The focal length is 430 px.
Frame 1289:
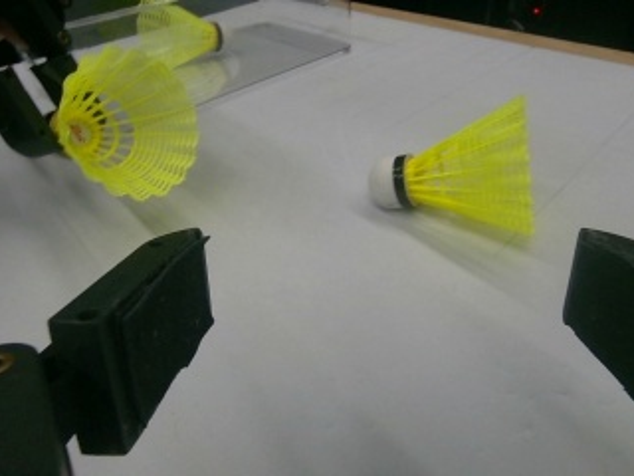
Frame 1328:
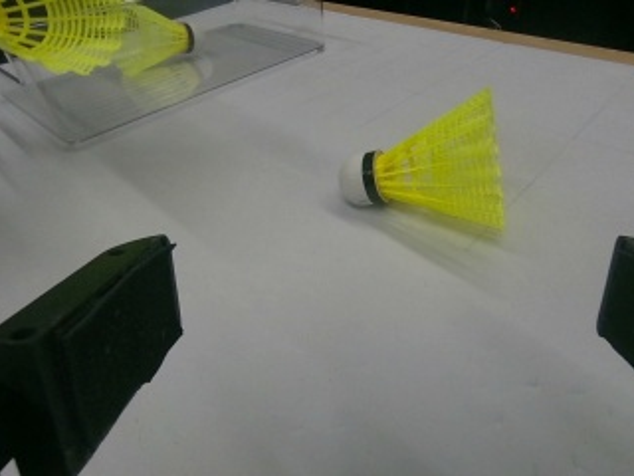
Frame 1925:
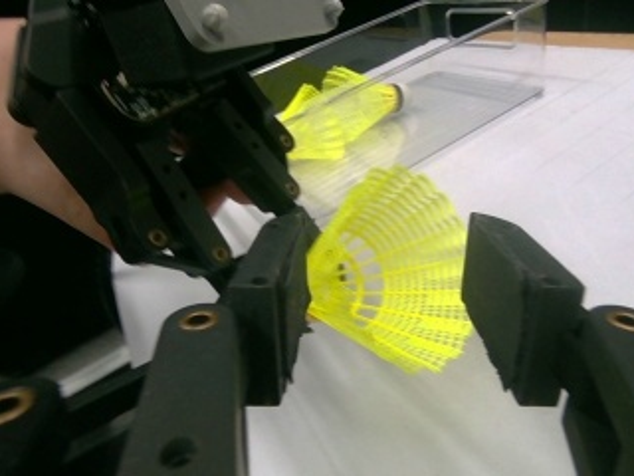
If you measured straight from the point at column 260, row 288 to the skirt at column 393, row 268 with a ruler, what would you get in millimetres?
96 mm
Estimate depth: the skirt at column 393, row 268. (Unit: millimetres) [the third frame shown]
162 mm
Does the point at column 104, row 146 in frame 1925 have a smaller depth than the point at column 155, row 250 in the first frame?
no
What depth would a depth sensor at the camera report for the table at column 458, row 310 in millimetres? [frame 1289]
172 mm
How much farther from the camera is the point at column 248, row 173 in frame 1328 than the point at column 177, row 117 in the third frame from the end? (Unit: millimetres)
43 mm
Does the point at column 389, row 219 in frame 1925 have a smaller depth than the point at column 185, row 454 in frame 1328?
no
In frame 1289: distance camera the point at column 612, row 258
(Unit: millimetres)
82 mm
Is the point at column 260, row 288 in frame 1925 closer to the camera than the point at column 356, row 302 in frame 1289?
yes
